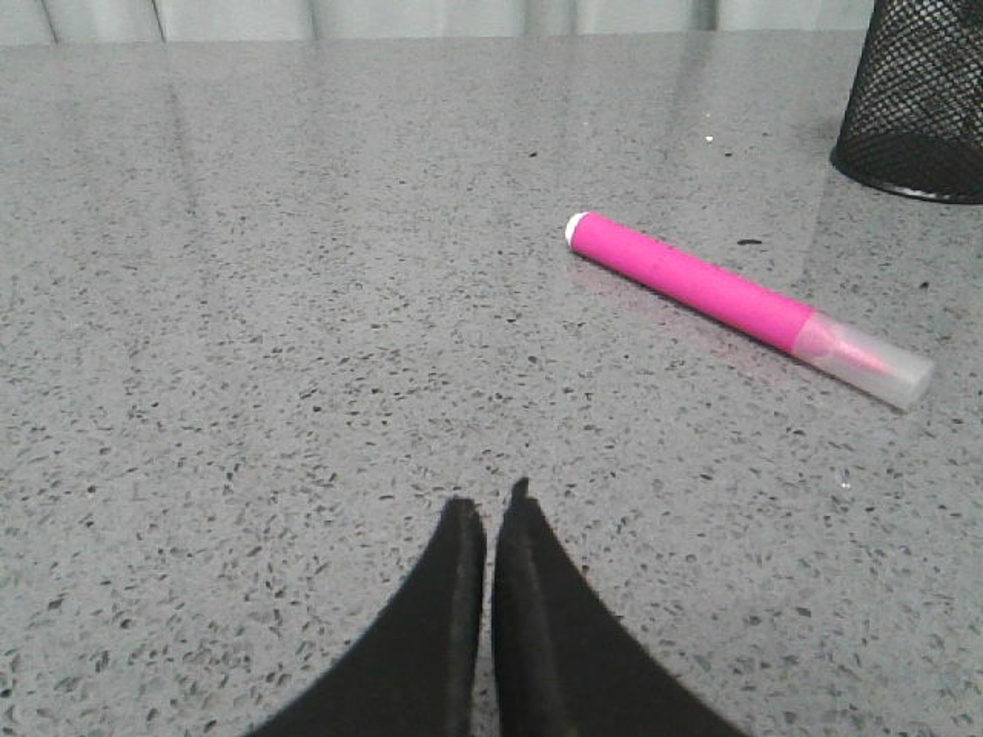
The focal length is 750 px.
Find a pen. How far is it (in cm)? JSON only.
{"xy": [888, 372], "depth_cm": 22.0}
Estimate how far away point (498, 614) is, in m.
0.101
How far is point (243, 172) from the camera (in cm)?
35.3
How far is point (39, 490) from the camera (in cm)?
18.7
